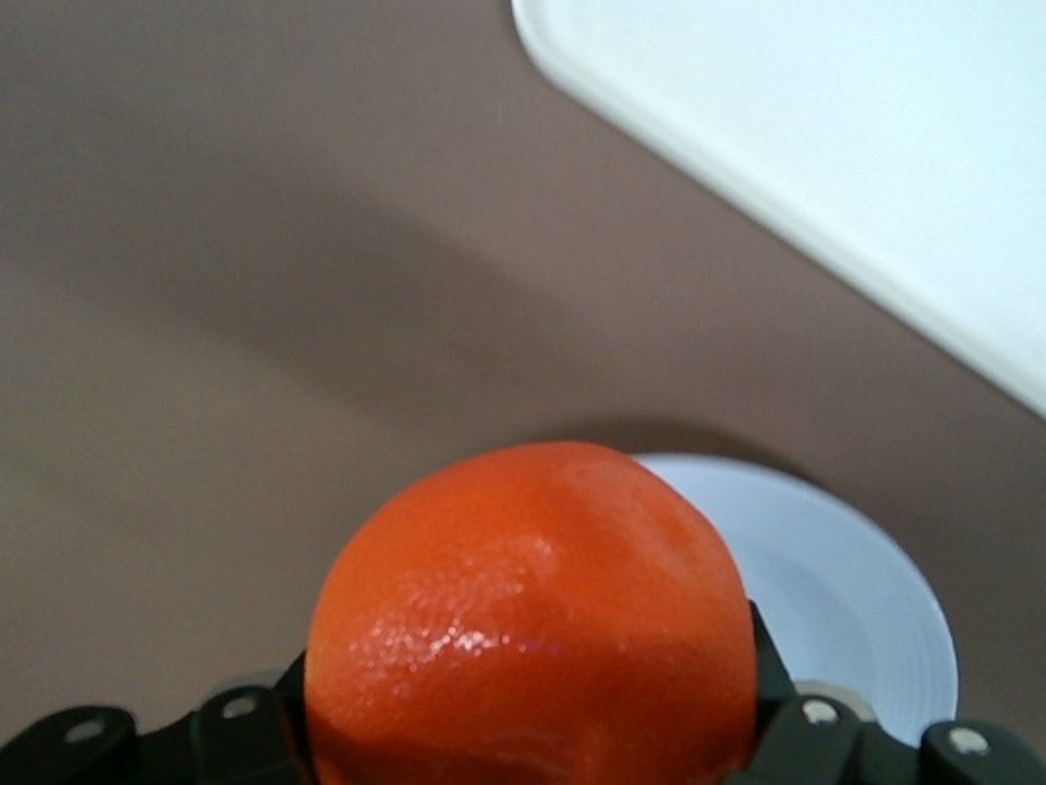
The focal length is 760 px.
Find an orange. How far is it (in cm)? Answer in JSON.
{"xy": [530, 637], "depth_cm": 10.4}
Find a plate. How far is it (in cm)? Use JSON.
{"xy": [852, 612], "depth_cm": 29.6}
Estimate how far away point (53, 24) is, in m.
0.266
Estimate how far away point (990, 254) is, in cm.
26.0
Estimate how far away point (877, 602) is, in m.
0.288
